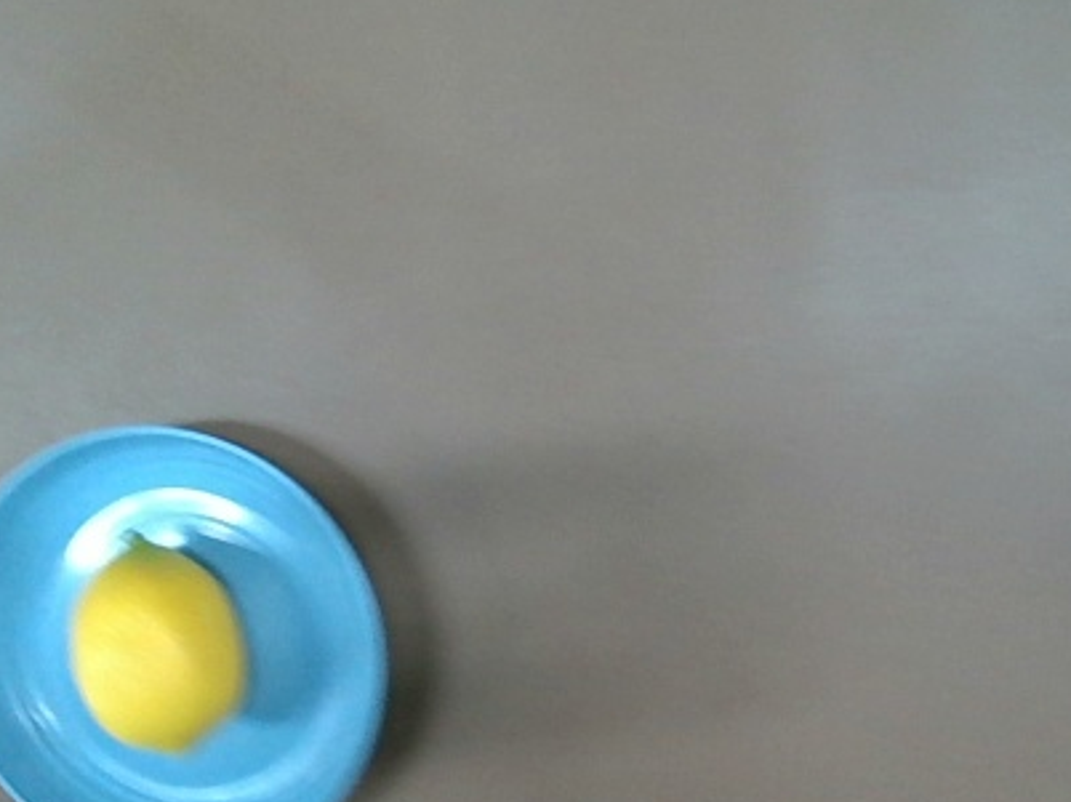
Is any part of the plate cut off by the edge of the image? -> Yes, it is.
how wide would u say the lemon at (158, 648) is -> 7.2 cm, roughly.
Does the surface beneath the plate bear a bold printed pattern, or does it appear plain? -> It appears plain.
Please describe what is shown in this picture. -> A yellow lemon rests on a round blue plate in the lower-left corner of a largely bare, greyish-brown surface.
